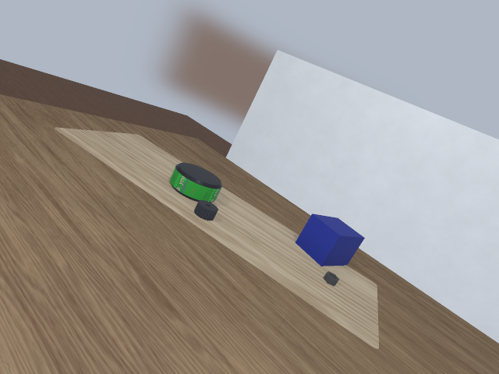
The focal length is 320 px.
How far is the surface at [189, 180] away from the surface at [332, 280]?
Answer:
26.3 cm
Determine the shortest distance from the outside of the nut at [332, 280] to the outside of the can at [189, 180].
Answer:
21.3 cm
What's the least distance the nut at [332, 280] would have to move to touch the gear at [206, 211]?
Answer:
18.6 cm
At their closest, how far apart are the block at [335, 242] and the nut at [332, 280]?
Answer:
2.9 cm
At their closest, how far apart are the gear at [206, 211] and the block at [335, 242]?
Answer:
15.8 cm
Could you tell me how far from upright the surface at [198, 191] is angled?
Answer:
0°
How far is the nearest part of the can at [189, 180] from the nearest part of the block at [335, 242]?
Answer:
15.6 cm
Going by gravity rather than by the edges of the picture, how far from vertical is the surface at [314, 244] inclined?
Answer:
0°
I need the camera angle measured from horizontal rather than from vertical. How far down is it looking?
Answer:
15°
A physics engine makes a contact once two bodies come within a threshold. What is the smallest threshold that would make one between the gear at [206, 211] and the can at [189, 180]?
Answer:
2.3 cm
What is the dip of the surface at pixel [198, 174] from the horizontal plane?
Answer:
0°
